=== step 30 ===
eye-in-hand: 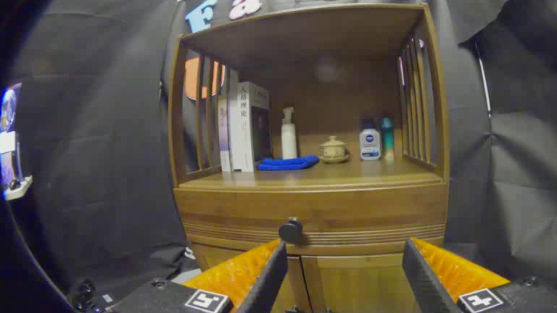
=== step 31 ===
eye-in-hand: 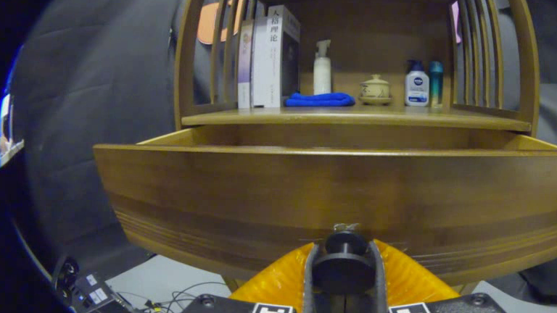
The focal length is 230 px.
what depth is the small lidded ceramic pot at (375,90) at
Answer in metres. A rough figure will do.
0.48 metres.
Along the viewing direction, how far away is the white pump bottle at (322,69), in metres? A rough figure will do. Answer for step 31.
0.54 metres.
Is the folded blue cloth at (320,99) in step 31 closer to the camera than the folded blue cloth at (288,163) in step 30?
Yes.
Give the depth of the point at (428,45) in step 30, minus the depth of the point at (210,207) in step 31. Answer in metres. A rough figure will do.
0.14 metres.
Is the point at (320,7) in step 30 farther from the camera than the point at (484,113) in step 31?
Yes.
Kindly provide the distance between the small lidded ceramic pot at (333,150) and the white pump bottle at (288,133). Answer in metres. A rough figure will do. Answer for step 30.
0.15 metres.
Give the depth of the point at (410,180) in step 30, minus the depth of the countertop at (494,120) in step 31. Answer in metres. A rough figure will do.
0.14 metres.
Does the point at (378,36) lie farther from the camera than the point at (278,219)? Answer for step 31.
Yes.
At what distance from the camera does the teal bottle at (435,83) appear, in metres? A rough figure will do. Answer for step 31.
0.47 metres.
